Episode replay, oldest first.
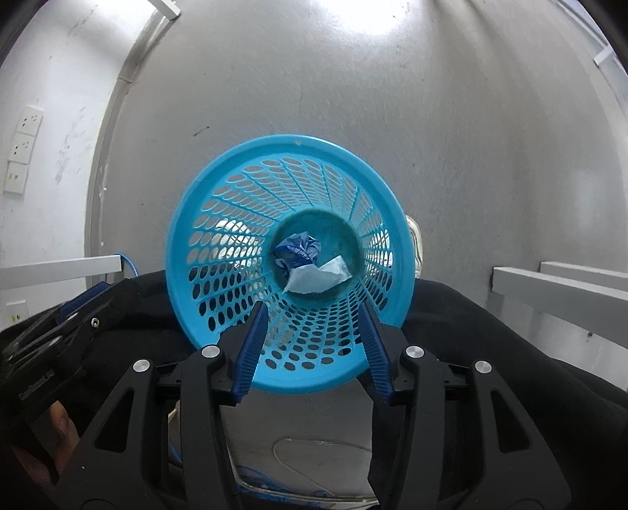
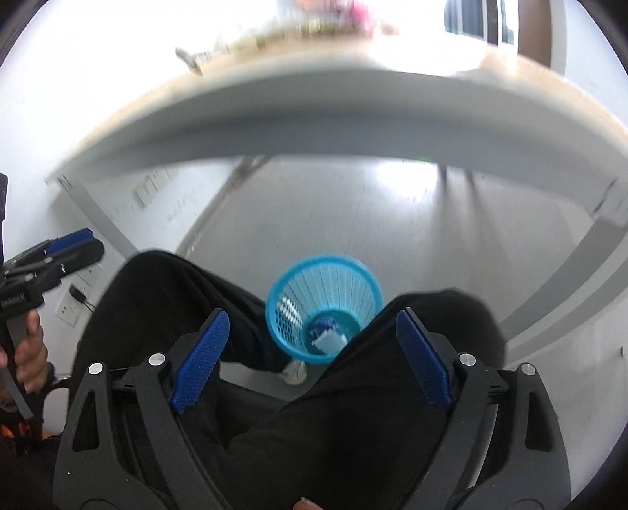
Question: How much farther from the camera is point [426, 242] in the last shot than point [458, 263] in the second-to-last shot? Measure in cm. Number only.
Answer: 46.9

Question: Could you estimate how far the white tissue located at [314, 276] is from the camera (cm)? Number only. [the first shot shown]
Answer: 40.5

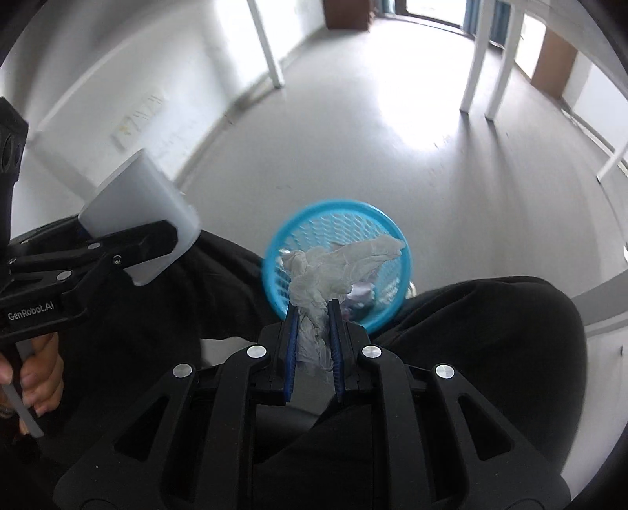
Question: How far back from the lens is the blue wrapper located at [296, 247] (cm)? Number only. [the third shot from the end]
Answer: 41.3

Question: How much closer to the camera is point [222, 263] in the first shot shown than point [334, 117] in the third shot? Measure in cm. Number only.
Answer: 62.7

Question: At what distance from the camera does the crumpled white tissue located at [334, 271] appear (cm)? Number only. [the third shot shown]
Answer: 13.8

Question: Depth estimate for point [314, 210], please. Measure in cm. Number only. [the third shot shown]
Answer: 48.6

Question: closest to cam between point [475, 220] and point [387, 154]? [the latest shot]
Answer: point [475, 220]

